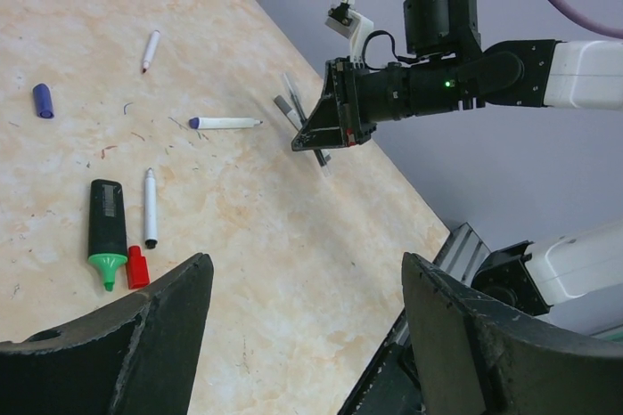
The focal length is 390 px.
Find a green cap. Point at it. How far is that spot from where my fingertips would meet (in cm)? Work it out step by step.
Where the fingertips would meet: at (306, 264), depth ≈ 14.9 cm
Green cap: at (107, 262), depth ≈ 28.2 cm
Forward = object depth − fingertip depth = 28.2 − 14.9 = 13.3 cm
Right of the fingertips ≈ -14.7 cm
Down from the fingertips ≈ 1.6 cm
Total distance = √(forward² + right² + down²) = √(13.3² + (-14.7)² + 1.6²) = 19.9 cm
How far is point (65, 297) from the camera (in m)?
0.266
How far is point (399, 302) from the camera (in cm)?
49.2
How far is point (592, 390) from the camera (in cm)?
5.1
